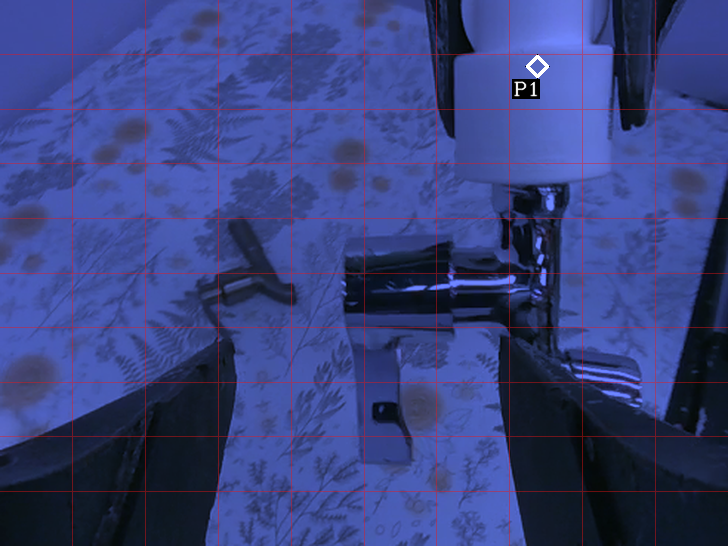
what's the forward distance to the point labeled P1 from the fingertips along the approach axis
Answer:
0.032 m
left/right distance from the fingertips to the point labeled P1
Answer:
Right: 0.037 m
